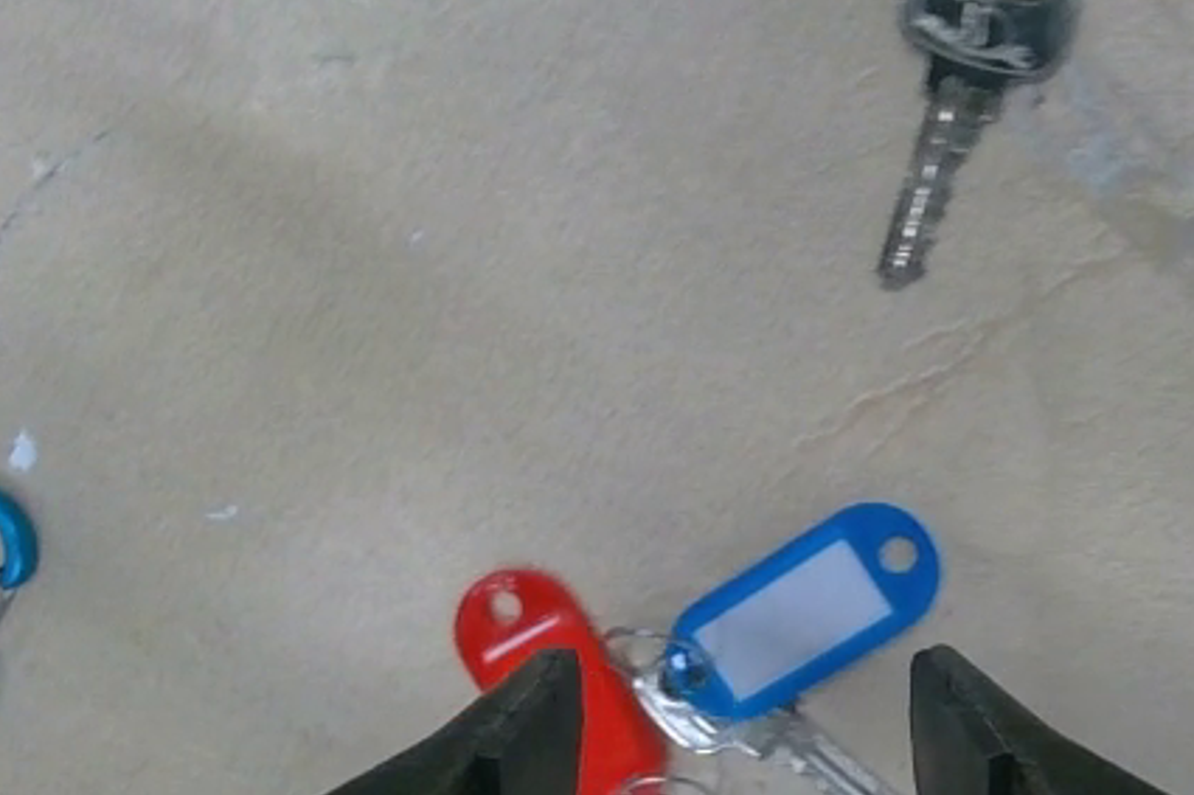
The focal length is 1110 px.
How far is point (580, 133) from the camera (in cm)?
16.9
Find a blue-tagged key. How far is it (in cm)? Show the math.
Location: (855, 580)
Edges: (675, 692), (928, 536)
Size in pixels = √((928 - 675)² + (692 - 536)²) = 297 px
True size ≈ 4.9 cm
Distance = focal length · true size / size in pixels = 1110 · 4.9 / 297 = 18.3 cm
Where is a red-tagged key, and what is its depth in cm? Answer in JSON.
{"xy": [518, 613], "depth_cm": 18.7}
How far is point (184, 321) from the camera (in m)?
0.182
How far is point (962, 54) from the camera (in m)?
0.160
